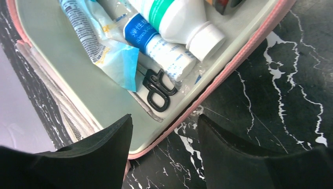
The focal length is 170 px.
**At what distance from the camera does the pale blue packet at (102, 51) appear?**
0.191 m.

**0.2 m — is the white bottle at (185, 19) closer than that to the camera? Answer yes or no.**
Yes.

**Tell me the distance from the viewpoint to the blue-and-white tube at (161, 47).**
0.163 m.

